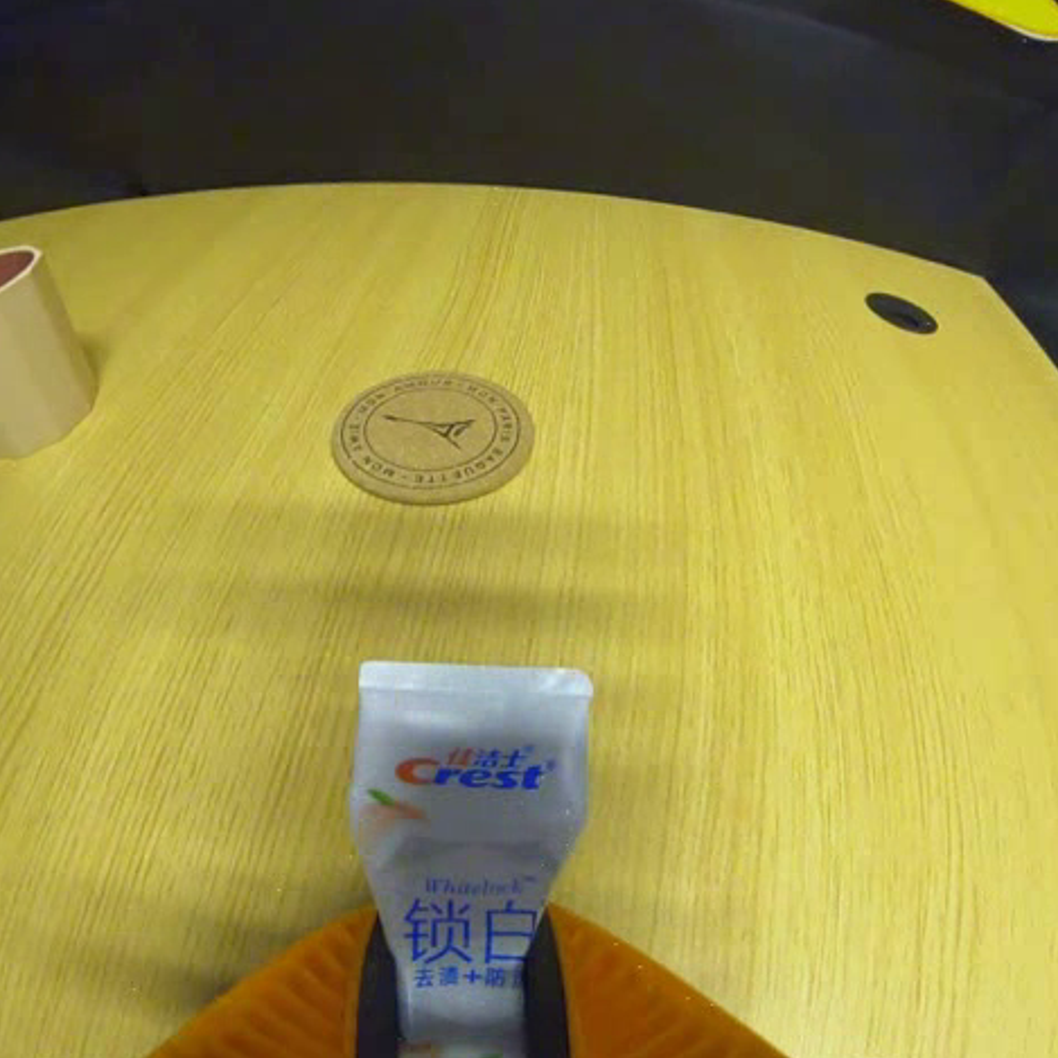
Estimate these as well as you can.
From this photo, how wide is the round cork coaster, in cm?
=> 9.2
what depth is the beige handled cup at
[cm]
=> 28.3
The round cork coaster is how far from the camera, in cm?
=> 32.5
